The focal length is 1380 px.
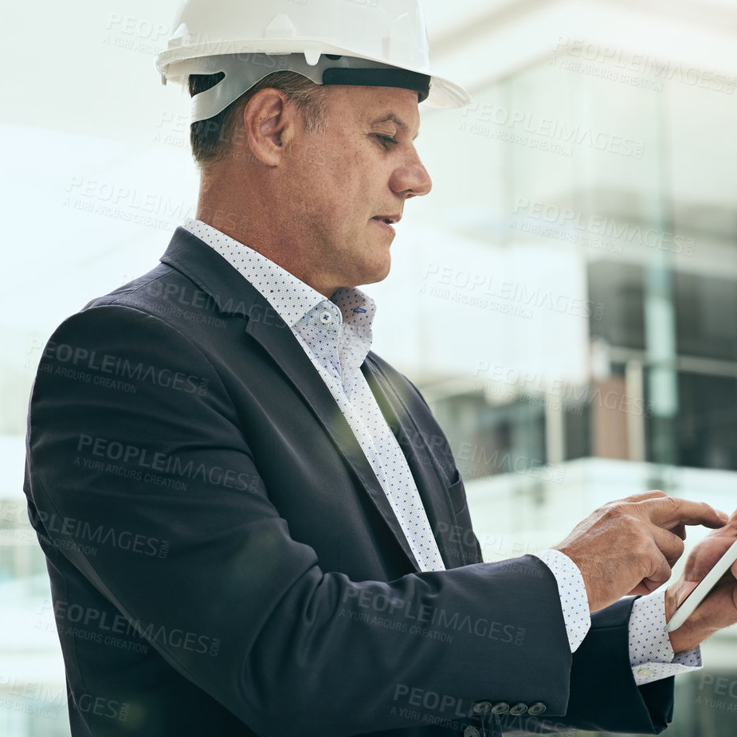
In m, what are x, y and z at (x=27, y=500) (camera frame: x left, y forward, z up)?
(0.36, 1.45, -0.14)

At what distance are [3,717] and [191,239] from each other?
1389 centimetres

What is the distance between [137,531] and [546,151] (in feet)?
35.8

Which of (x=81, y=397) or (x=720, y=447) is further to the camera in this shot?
(x=720, y=447)

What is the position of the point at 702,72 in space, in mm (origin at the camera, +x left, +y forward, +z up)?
(-2915, 12076, 2586)

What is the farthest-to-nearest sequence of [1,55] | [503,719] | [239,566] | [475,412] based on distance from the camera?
[475,412] → [1,55] → [503,719] → [239,566]

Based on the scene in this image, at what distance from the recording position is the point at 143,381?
4.41 ft

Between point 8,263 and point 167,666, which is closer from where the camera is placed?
point 167,666

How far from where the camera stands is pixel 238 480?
4.27ft

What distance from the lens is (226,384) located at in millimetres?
1400

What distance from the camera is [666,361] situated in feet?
41.0

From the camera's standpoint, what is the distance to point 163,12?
967cm

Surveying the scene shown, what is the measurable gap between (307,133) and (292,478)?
47cm

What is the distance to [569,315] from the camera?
1175cm

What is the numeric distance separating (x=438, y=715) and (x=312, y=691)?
14 centimetres

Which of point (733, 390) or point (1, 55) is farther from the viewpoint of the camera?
point (733, 390)

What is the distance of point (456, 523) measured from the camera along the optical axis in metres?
1.71

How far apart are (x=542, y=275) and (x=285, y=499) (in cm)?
1064

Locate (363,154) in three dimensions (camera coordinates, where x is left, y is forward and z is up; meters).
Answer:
(0.01, 1.65, 0.25)

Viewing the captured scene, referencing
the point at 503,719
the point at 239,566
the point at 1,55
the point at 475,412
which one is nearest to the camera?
the point at 239,566

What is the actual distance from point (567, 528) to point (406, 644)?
9.82 m

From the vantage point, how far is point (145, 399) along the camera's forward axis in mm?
1331

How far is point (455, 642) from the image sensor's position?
1271mm
